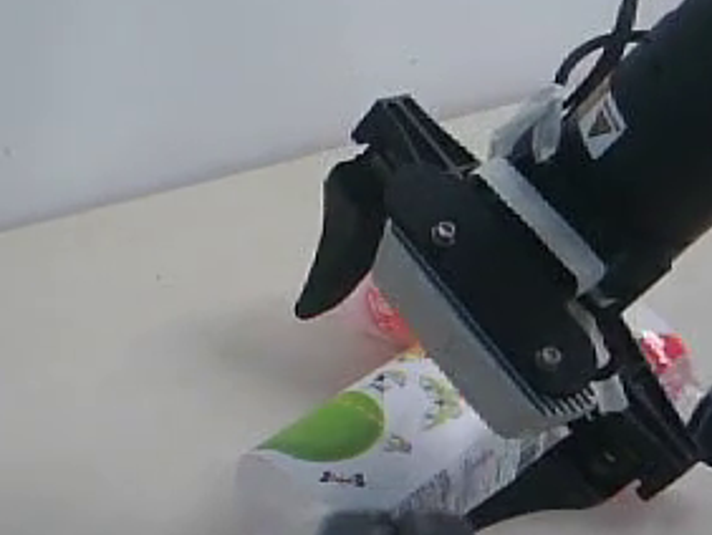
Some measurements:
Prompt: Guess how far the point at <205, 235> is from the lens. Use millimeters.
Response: 666

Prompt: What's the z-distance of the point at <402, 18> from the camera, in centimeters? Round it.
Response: 73

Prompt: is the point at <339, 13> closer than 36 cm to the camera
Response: No.

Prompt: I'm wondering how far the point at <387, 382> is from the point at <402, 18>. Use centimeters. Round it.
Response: 31

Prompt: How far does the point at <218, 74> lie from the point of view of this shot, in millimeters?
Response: 685

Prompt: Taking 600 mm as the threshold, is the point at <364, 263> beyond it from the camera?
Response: No.

